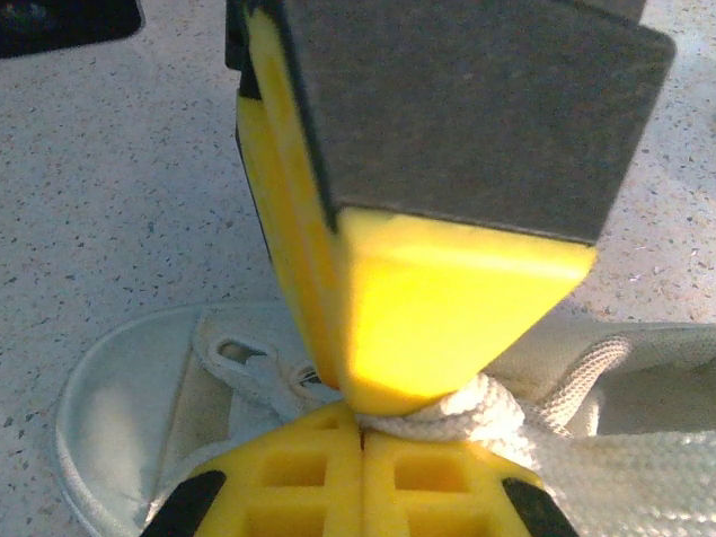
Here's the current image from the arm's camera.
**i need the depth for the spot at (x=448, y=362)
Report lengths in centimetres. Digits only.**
6.4

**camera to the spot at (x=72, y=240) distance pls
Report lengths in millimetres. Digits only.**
237

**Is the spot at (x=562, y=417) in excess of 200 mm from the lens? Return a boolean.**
false

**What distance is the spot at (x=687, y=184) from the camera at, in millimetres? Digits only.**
220

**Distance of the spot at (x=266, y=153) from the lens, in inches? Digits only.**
3.5

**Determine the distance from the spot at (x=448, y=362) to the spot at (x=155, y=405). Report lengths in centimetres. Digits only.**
10.5

